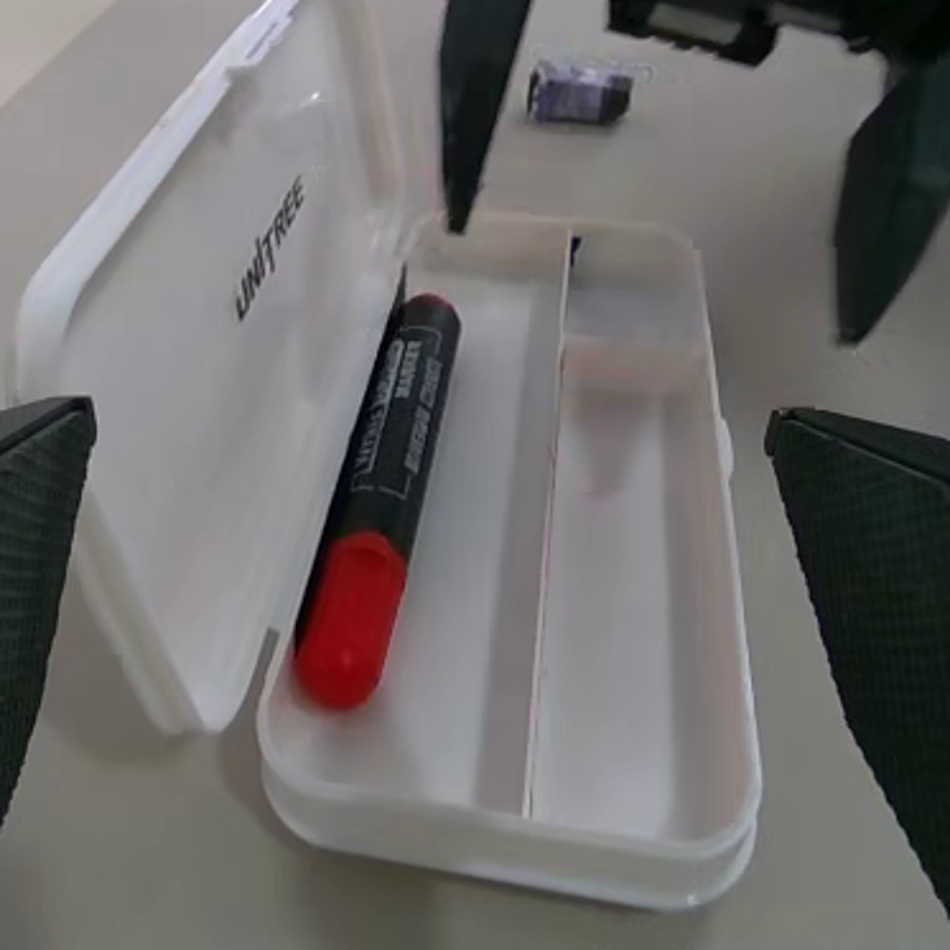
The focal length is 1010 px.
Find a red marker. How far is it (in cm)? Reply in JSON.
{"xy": [347, 630], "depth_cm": 18.6}
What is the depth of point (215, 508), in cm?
19.0
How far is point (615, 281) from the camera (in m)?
0.30
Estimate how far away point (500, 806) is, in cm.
17.7
